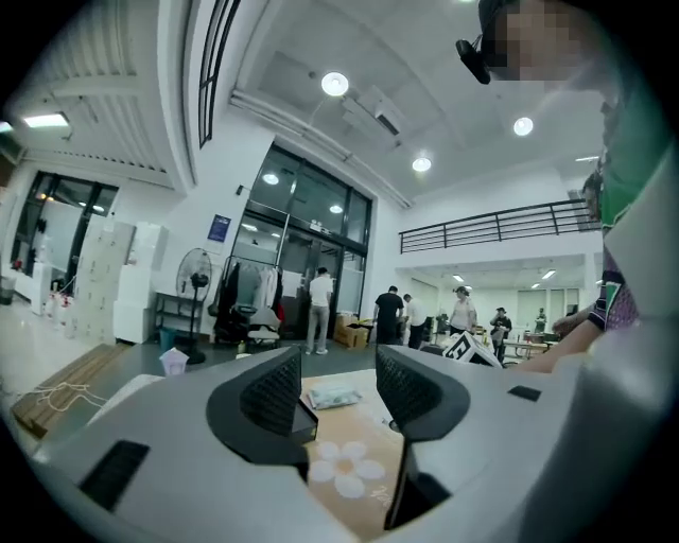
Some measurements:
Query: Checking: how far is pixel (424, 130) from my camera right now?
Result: Approximately 11.2 ft
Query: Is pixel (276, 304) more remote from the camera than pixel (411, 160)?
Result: Nope
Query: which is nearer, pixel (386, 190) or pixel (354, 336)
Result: Pixel (354, 336)
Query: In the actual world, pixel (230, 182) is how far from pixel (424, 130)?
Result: Approximately 17.0 ft
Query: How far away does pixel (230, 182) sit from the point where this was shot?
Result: Approximately 8.2 ft
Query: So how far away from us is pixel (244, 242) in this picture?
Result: Approximately 9.6 ft
